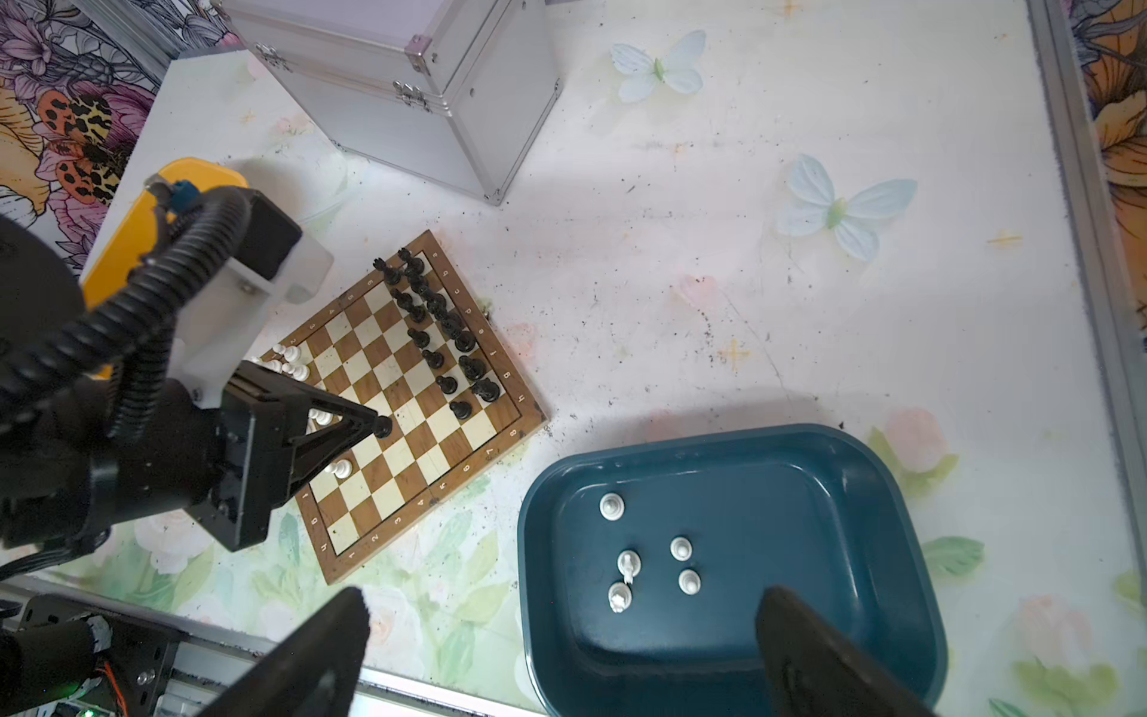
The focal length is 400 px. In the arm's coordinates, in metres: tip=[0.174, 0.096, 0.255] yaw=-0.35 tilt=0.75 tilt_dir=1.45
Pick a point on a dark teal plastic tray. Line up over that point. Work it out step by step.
Dark teal plastic tray: at (786, 503)
Spot straight below the gripper: (620, 525)
Offset right in the image: about 0.127 m
Offset up in the image: about 0.016 m
Image right, in the arm's axes = (cos(yaw), sin(yaw)) = (cos(-0.35), sin(-0.35)) = (0.939, -0.343)
Image up, in the arm's axes = (-sin(yaw), cos(yaw)) = (0.343, 0.939)
Move = offset right * image right + offset up * image up = 0.127 * (0.939, -0.343) + 0.016 * (0.343, 0.939) = (0.125, -0.029) m
New position = tip + move = (0.174, 0.096) + (0.125, -0.029) = (0.299, 0.067) m
Length of the move = sqrt(0.125^2 + (-0.029)^2) = 0.128 m
Lined up before moving (within 0.02 m)? 0.128 >= 0.02, so no
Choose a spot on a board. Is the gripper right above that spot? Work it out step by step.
Board: at (364, 359)
Spot straight below the gripper: (620, 525)
Offset right in the image: about -0.250 m
Offset up in the image: about 0.147 m
Image right, in the arm's axes = (cos(yaw), sin(yaw)) = (cos(-0.35), sin(-0.35)) = (0.939, -0.343)
Image up, in the arm's axes = (-sin(yaw), cos(yaw)) = (0.343, 0.939)
Move = offset right * image right + offset up * image up = -0.250 * (0.939, -0.343) + 0.147 * (0.343, 0.939) = (-0.184, 0.224) m
New position = tip + move = (0.174, 0.096) + (-0.184, 0.224) = (-0.010, 0.320) m
Length of the move = sqrt((-0.184)^2 + 0.224^2) = 0.290 m
Lined up (within 0.02 m)? 0.290 >= 0.02, so no
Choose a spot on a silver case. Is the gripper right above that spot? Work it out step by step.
Silver case: at (456, 135)
Spot straight below the gripper: (620, 525)
Offset right in the image: about -0.126 m
Offset up in the image: about 0.310 m
Image right, in the arm's axes = (cos(yaw), sin(yaw)) = (cos(-0.35), sin(-0.35)) = (0.939, -0.343)
Image up, in the arm's axes = (-sin(yaw), cos(yaw)) = (0.343, 0.939)
Move = offset right * image right + offset up * image up = -0.126 * (0.939, -0.343) + 0.310 * (0.343, 0.939) = (-0.012, 0.334) m
New position = tip + move = (0.174, 0.096) + (-0.012, 0.334) = (0.162, 0.430) m
Length of the move = sqrt((-0.012)^2 + 0.334^2) = 0.334 m
Lined up (within 0.02 m)? 0.334 >= 0.02, so no
